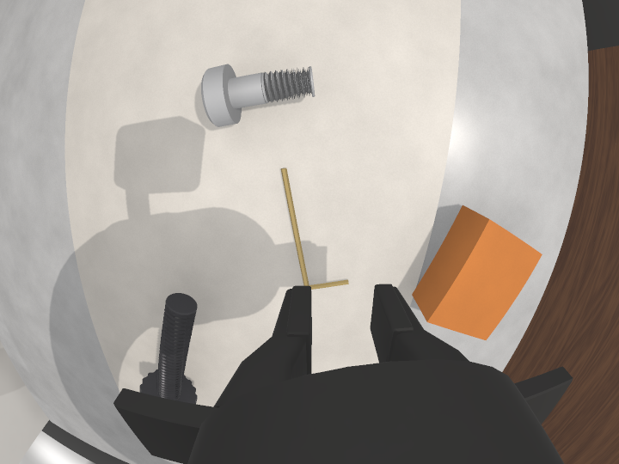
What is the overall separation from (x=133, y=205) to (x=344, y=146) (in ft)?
0.440

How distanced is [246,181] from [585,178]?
23.59 inches

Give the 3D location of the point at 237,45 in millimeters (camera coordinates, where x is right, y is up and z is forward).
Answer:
(-39, 101, 125)

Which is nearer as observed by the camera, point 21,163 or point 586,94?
point 586,94

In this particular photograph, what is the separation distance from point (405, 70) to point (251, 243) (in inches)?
5.14

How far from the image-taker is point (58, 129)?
0.139 meters

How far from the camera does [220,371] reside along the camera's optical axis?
197 mm

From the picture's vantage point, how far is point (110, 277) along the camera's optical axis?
0.173 m

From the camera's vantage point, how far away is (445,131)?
0.450 ft

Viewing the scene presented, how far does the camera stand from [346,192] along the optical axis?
0.150 metres

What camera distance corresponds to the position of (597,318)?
283mm

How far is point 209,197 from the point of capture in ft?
0.500

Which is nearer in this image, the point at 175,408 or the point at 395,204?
the point at 175,408

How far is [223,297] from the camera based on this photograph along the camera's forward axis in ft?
0.570

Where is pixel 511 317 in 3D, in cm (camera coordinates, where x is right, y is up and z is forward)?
(16.5, -7.0, 18.0)

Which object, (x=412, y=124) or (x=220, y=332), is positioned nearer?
(x=412, y=124)

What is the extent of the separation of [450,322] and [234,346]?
146 mm
